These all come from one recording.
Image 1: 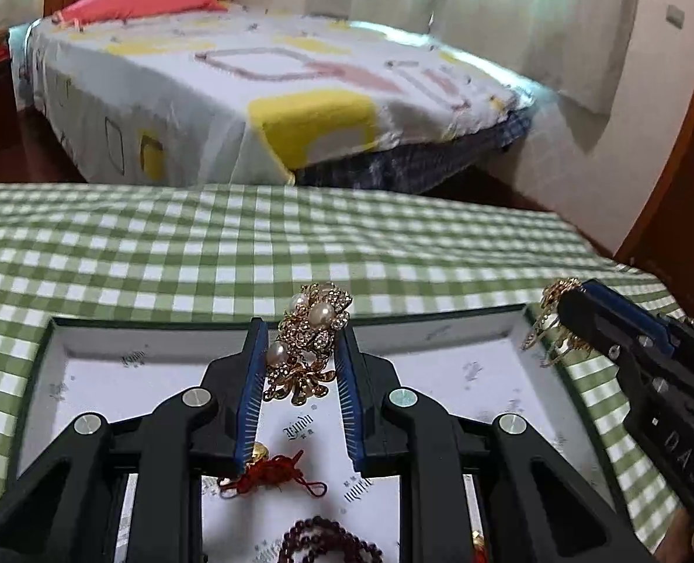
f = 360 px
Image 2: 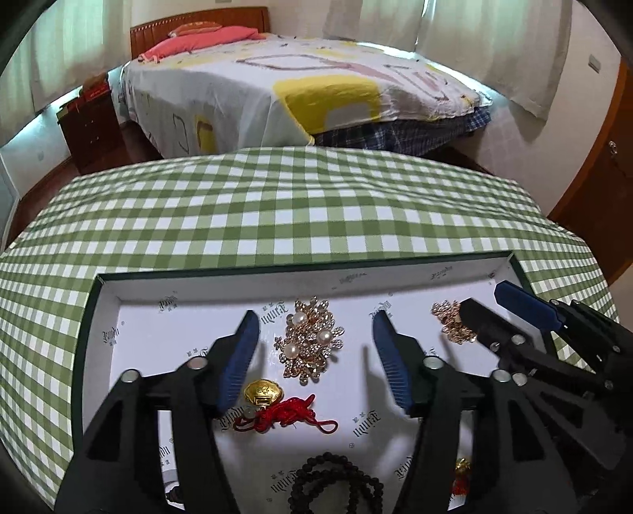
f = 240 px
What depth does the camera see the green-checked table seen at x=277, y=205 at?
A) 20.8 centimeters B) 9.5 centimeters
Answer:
A)
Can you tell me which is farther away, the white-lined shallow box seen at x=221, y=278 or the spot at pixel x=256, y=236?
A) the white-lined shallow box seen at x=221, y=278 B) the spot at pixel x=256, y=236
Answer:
B)
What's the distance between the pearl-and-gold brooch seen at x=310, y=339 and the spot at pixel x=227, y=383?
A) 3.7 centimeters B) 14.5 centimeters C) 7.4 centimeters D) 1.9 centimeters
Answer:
C)
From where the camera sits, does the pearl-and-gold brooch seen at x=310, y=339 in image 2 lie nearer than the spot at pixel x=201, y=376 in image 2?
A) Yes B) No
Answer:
B)
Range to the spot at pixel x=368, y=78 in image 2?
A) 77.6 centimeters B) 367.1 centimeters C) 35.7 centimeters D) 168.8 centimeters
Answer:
C)
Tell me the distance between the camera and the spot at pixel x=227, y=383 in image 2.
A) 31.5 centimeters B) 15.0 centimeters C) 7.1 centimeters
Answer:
C)
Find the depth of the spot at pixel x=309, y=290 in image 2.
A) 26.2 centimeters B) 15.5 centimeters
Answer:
B)
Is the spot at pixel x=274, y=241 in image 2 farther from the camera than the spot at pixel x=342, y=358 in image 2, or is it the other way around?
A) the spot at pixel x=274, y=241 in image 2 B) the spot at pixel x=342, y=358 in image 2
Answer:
A)
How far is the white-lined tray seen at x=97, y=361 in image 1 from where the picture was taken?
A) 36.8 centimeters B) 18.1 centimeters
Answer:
B)
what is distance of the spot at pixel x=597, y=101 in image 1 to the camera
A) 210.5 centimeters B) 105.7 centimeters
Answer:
B)
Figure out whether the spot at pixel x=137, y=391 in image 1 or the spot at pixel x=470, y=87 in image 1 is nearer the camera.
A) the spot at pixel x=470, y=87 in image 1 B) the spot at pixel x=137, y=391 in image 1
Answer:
B)
